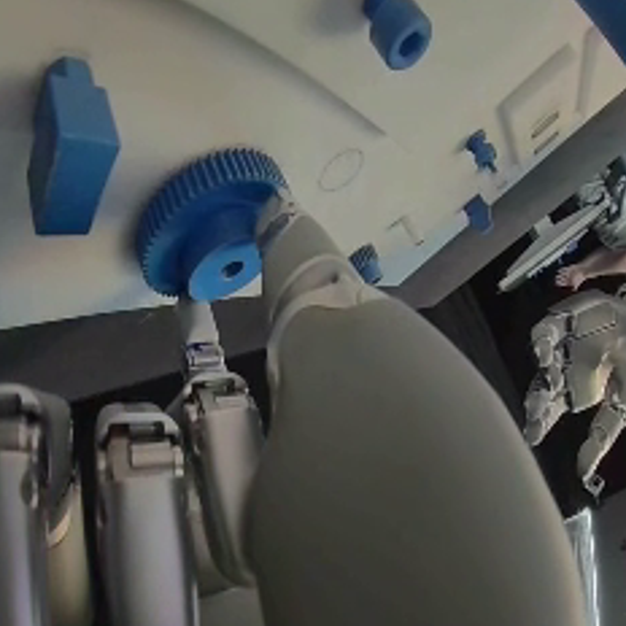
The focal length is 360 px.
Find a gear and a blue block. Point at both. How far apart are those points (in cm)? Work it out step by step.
Gear: at (209, 228), depth ≈ 11.8 cm
Blue block: at (71, 147), depth ≈ 5.6 cm
Gap across the image ≈ 1.4 cm
Depth gap = 11.8 - 5.6 = 6.2 cm
Straight-line distance = sqrt(gap across the image^2 + depth gap^2) = sqrt(1.4^2 + 6.2^2) = 6.4 cm
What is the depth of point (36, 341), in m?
0.148
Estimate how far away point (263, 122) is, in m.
0.109
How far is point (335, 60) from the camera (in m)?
0.085
